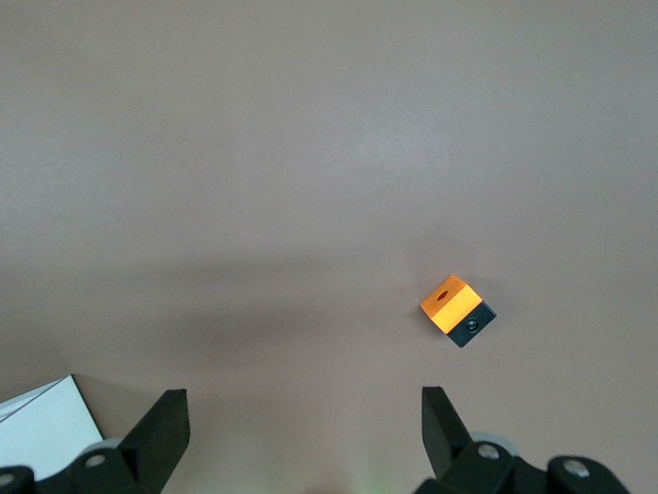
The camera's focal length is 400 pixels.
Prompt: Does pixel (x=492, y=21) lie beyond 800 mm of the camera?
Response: No.

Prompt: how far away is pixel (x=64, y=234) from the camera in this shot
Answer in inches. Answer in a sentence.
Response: From where the picture was taken, pixel (x=64, y=234) is about 24.7 in away.

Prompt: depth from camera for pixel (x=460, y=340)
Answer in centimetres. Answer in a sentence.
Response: Pixel (x=460, y=340) appears at a camera distance of 57.1 cm.

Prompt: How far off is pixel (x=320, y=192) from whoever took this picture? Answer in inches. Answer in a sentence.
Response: Pixel (x=320, y=192) is at a depth of 24.3 in.

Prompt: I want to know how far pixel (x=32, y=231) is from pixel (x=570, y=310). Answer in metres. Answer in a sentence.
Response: Pixel (x=32, y=231) and pixel (x=570, y=310) sit about 0.873 m from each other.

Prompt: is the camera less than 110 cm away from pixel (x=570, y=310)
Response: Yes.

